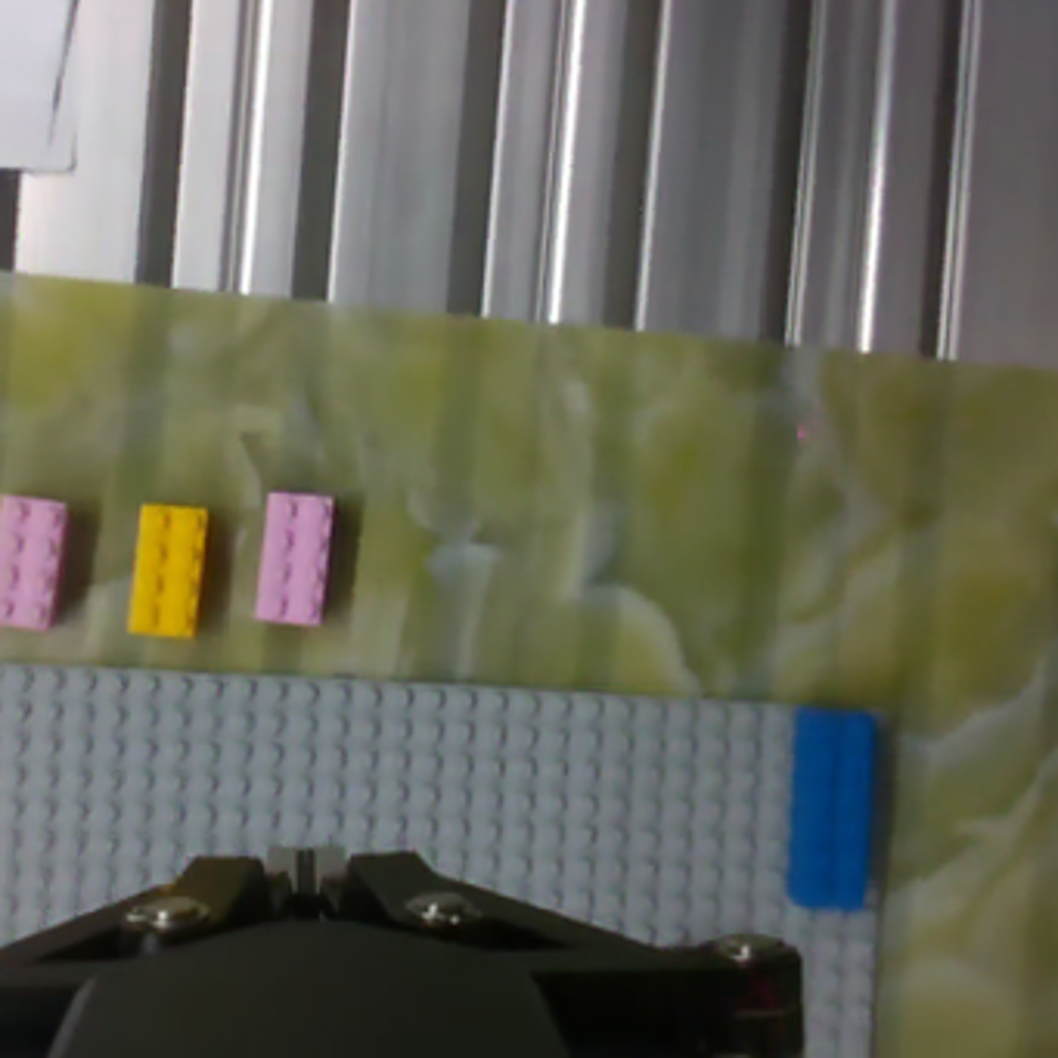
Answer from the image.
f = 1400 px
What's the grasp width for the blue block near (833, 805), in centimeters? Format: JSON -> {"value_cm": 1.9}
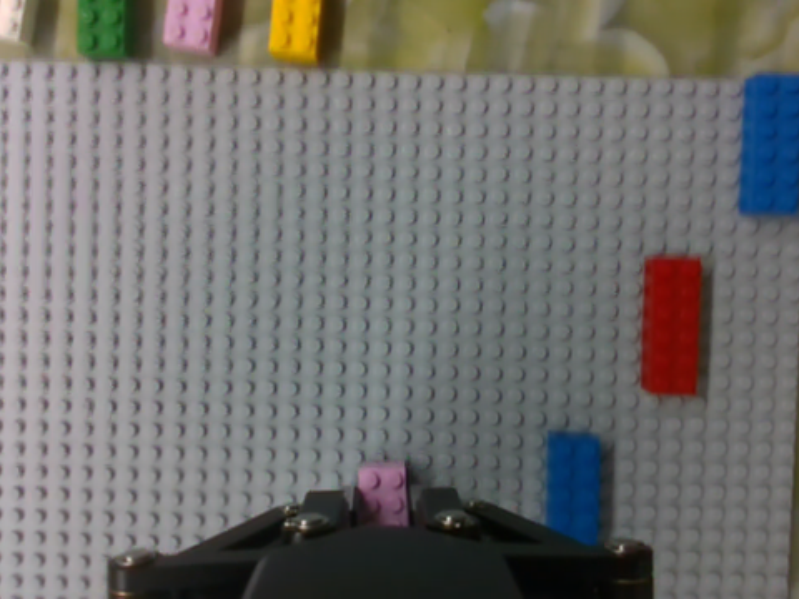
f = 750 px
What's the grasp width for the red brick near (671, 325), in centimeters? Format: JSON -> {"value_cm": 1.8}
